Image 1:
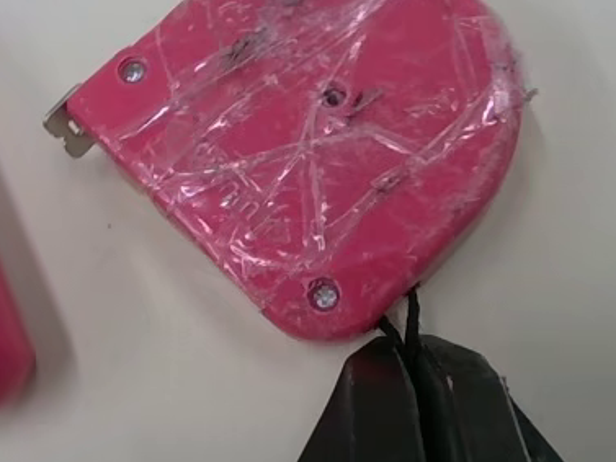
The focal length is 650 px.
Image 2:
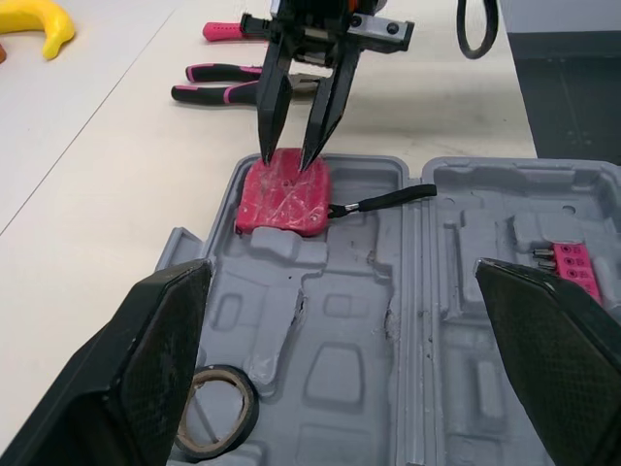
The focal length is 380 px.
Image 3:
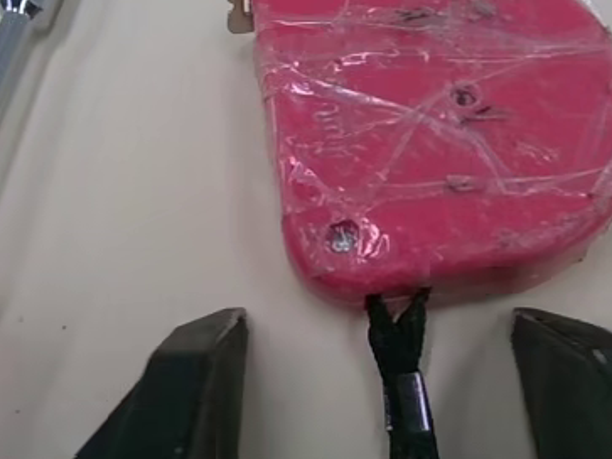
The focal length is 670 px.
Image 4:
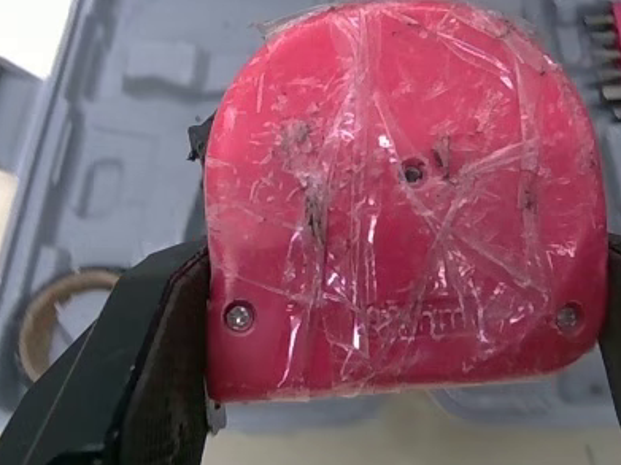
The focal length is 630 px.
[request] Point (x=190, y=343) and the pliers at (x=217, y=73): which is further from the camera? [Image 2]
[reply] the pliers at (x=217, y=73)
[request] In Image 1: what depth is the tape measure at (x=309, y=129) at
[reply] 9.7 cm
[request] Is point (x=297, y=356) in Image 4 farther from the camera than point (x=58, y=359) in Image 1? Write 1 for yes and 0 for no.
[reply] 0
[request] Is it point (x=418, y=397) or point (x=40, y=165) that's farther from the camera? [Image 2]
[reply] point (x=40, y=165)
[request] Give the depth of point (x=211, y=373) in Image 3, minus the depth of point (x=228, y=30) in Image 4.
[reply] -15.2 cm
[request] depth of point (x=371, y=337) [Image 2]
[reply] 20.0 cm
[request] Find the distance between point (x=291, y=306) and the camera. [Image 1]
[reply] 9.1 cm
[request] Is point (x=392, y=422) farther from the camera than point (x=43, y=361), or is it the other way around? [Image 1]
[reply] point (x=43, y=361)
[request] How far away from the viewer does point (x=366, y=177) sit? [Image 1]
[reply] 9.4 cm
